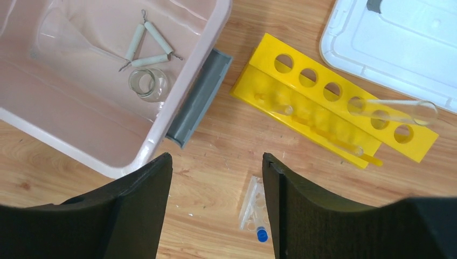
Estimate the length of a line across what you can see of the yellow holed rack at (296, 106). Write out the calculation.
Real size ≈ 22.7 cm
Edges: (248, 63), (418, 162)
Apparent size = √((418 − 248)² + (162 − 63)²) = 197 px
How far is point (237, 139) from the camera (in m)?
0.360
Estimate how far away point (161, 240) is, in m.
0.382
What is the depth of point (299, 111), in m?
0.339
